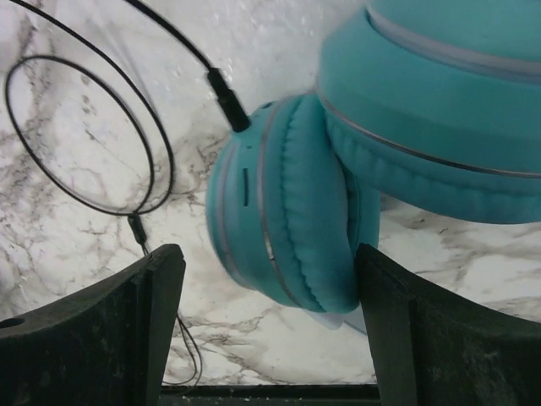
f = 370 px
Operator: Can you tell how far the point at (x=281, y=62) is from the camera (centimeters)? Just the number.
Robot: 16.1
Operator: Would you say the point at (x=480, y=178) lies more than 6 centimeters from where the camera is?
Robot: yes
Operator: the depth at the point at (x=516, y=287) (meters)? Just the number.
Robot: 0.182
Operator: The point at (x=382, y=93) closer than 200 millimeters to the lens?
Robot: yes
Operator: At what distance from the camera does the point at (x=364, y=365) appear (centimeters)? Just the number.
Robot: 26.2
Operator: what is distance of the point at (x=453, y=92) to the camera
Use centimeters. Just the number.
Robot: 9.1
